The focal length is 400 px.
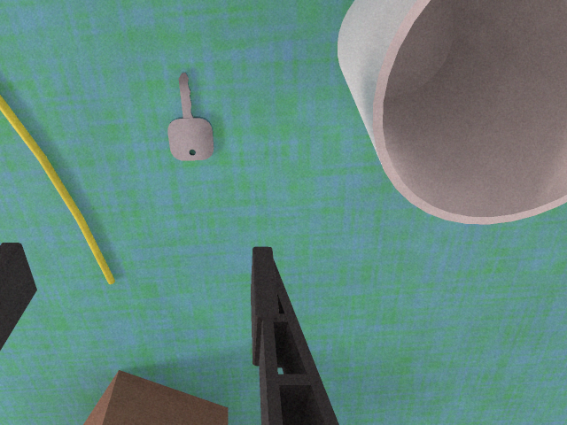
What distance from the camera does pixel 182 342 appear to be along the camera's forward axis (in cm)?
32.4

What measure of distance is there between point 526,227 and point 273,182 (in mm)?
181

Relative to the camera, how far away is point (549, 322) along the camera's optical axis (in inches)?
13.71

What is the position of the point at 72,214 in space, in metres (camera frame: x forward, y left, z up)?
(0.256, 0.140, -0.001)

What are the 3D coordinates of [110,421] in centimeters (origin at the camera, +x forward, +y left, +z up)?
(29.8, 13.3, -16.0)

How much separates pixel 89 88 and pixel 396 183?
0.581 feet

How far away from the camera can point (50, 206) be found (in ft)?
0.824

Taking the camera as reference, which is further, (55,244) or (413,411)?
(413,411)

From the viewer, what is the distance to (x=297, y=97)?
233 mm

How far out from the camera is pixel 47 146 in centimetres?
23.1

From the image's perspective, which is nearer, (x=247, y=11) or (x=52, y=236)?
(x=247, y=11)

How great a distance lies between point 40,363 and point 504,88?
0.377 m

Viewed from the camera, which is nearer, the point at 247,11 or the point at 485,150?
the point at 485,150

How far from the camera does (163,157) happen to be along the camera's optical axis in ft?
0.795

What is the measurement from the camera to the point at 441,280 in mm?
314

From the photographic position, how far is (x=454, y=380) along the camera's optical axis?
0.377 m

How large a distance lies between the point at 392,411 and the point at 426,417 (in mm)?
36

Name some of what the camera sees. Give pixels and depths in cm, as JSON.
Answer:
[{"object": "key", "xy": [190, 129], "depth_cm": 23.2}, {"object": "cup", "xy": [488, 100], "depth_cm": 19.3}]
